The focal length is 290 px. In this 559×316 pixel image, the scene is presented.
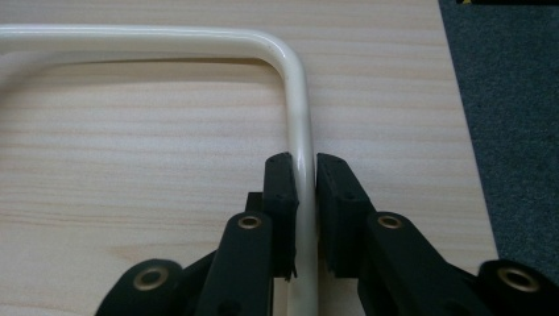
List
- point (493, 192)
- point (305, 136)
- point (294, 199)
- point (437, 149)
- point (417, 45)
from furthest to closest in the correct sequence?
point (493, 192), point (417, 45), point (437, 149), point (305, 136), point (294, 199)

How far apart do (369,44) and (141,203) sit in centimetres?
13.3

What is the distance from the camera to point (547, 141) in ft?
2.731

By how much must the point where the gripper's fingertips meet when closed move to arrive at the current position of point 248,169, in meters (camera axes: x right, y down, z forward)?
(-0.022, -0.002, 0.010)

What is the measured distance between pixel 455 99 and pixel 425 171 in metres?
0.042

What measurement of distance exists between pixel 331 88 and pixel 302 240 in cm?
8.0

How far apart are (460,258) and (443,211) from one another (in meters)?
0.018

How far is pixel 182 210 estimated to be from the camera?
11.6 centimetres

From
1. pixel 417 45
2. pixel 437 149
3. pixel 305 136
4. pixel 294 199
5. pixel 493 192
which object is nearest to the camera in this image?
pixel 294 199

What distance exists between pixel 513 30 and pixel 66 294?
1.363 m

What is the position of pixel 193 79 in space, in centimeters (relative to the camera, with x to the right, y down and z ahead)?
(-4.3, -3.9, 14.3)

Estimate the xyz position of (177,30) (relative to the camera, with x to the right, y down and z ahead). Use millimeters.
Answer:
(-44, -55, 123)

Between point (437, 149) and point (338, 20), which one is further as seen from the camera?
point (338, 20)

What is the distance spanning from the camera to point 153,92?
0.140 meters

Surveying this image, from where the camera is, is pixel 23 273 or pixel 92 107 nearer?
pixel 23 273

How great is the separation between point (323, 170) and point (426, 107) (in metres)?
0.075

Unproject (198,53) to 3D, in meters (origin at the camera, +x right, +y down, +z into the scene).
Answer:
(-0.040, -0.052, 0.142)

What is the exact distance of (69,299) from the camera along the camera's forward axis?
10.4 centimetres

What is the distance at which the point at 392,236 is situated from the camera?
2.50 inches

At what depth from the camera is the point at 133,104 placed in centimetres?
13.8

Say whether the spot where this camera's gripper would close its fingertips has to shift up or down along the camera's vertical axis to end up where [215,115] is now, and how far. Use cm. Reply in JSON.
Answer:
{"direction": "up", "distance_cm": 2.6}

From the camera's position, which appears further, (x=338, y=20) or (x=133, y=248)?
(x=338, y=20)

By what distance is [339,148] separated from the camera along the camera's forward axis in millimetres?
125

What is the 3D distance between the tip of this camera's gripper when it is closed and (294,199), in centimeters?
3.9

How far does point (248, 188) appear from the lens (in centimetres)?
11.9

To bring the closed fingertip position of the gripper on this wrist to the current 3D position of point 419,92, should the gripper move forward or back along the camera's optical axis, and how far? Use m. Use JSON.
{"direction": "forward", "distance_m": 0.022}

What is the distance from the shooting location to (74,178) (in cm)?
12.3
